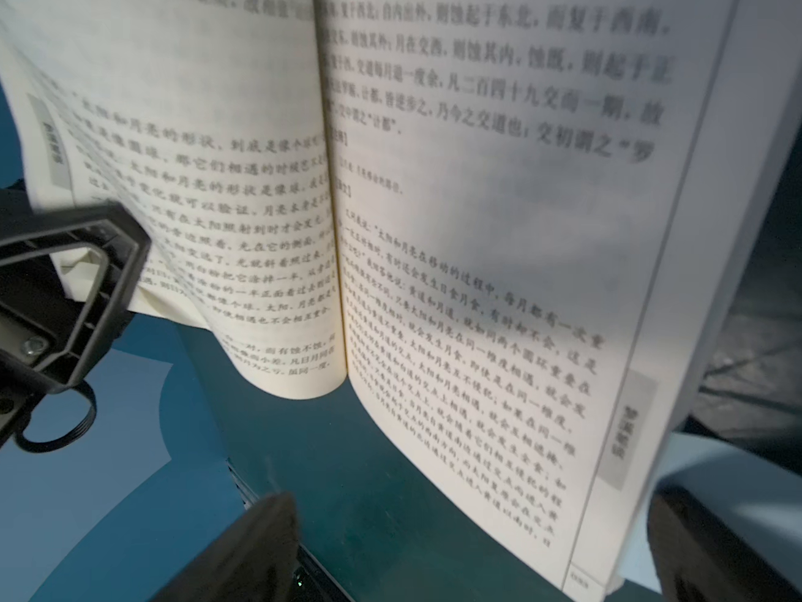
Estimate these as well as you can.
What lateral offset separates the sticky note at pixel column 635, row 568 from the gripper's fingertips in cm? Number only. Use signs: + is right.
+4.0

In the gripper frame, how far must I translate up or down so I'm aligned with the sticky note at pixel column 635, row 568 in cm? Number only. Count up as positive.
-2.0

How much more must the gripper move forward for its fingers to be level with the sticky note at pixel column 635, row 568 in cm? Number only.
0.5

